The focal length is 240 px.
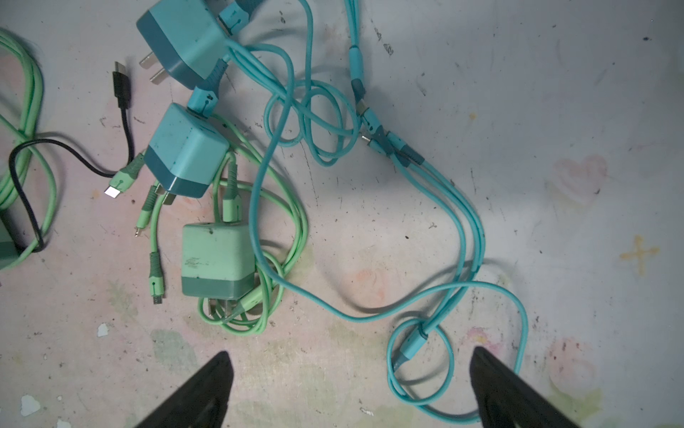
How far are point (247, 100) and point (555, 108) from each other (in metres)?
0.223

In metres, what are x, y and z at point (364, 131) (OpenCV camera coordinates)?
(0.013, -0.063, 0.176)

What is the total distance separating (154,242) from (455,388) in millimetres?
259

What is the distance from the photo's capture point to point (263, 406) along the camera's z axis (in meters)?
0.197

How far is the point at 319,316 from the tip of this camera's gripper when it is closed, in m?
0.099

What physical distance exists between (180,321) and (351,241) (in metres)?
0.154

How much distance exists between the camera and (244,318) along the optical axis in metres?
0.187

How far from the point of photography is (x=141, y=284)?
0.647ft

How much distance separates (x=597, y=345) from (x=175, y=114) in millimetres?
332

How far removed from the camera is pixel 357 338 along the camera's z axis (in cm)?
18.8

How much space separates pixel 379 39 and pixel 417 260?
0.153 meters

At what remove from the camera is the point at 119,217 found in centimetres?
19.5

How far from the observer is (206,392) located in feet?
0.248

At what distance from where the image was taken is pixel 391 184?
0.179 metres

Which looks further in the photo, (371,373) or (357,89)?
(371,373)

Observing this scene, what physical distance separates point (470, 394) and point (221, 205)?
0.237 m

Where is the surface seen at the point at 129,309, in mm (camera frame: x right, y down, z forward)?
(-182, 66, 199)

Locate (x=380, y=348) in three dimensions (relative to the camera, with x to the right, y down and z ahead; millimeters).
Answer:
(25, 91, 188)

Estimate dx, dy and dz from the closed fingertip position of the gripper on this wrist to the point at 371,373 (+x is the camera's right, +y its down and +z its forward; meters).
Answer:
(0.019, 0.059, 0.095)

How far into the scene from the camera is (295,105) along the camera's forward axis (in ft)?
0.462

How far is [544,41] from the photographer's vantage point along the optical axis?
6.54 inches

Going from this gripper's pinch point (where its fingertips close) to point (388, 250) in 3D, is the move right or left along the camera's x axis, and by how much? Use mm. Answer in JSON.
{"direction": "right", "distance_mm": 32}

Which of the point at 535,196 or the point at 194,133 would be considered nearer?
the point at 194,133

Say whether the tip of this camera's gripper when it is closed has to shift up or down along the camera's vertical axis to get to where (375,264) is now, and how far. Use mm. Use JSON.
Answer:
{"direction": "up", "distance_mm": 21}
